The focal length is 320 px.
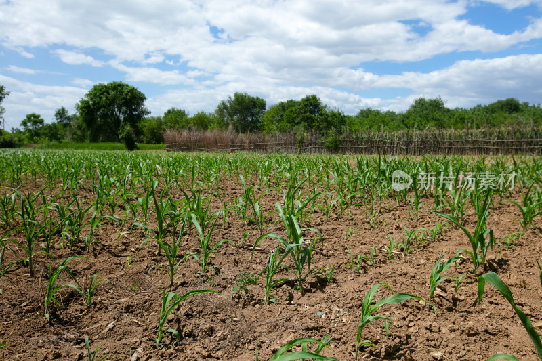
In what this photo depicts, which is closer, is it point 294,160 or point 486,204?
point 486,204

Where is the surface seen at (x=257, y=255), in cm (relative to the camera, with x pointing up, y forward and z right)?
(-59, 246, -11)

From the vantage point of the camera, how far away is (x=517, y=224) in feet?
9.71

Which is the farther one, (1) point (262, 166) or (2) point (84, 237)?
(1) point (262, 166)

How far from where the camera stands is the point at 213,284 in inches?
78.4

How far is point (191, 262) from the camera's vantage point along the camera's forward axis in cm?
232

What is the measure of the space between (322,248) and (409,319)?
0.95m

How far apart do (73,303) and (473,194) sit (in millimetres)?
3673

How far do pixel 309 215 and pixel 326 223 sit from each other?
259mm

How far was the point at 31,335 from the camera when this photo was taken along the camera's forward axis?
1575 mm

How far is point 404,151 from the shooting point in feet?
47.2

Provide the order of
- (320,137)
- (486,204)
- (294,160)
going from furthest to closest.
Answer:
(320,137) > (294,160) > (486,204)

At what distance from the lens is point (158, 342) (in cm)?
148

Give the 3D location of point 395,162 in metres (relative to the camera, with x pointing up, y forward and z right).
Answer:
(0.24, 4.18, 1.65)

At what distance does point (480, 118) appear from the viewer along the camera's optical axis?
147ft

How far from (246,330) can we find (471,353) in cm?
101

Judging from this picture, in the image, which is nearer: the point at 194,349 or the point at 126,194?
the point at 194,349

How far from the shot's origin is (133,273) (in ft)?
7.05

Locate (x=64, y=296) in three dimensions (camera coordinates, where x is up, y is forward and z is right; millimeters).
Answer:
(-683, 1849, -1214)

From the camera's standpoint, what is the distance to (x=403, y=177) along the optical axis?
3.85 metres

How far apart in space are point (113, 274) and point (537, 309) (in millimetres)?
2529

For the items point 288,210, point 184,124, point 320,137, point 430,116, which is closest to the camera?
point 288,210

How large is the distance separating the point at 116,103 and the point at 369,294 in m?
53.7
